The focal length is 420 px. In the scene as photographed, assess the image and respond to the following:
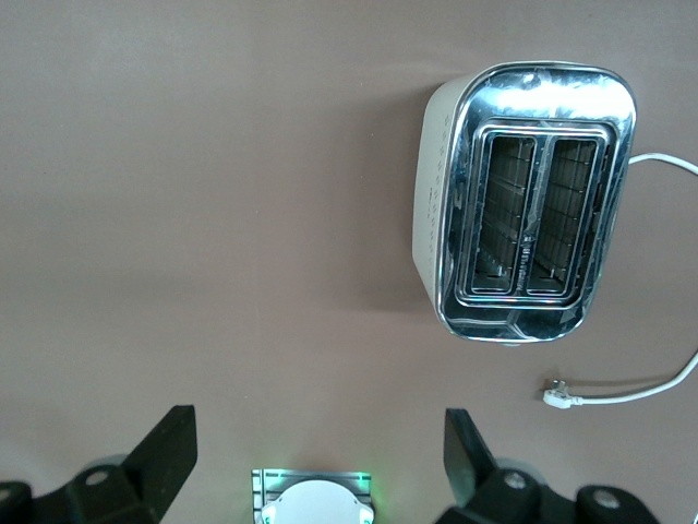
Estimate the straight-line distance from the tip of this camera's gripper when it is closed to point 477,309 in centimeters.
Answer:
26.4

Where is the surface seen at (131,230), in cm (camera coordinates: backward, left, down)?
(-55.0, 28.9, -4.3)

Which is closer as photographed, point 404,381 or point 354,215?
point 354,215

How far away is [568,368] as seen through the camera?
627 mm

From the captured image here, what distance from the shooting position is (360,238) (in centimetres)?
55.8

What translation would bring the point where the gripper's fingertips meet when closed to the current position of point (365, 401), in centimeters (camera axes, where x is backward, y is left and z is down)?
(-47.9, -3.2, 15.0)

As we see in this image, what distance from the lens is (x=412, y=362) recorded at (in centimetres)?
62.1

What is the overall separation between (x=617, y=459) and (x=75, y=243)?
2.900 ft

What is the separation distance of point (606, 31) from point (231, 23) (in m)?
0.43

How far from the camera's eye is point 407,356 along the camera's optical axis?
618 millimetres

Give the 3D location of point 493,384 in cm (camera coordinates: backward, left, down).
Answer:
(-63.5, -21.4, 18.3)

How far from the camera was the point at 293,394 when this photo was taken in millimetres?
638

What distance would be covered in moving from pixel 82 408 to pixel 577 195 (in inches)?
28.68

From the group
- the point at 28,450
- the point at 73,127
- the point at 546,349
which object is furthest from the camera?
the point at 28,450

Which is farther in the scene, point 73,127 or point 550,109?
point 73,127

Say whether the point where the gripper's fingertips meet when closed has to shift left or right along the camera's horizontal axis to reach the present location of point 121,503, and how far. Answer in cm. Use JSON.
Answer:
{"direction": "left", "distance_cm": 4.2}

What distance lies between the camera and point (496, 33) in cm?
47.9

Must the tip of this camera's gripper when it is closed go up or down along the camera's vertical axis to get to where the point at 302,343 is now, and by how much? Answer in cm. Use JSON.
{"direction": "down", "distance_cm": 5.5}

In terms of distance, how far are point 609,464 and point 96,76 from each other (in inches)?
36.62

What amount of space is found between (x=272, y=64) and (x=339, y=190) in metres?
0.17

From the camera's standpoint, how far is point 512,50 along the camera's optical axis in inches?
19.10

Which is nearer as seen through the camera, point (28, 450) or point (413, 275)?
point (413, 275)

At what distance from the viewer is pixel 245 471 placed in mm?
687

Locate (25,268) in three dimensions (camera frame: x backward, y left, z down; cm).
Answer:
(-56.6, 44.2, 0.6)

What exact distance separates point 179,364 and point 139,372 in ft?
0.21

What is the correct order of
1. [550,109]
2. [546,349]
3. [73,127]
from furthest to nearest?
[546,349], [73,127], [550,109]

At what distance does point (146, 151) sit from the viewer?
1.697 feet
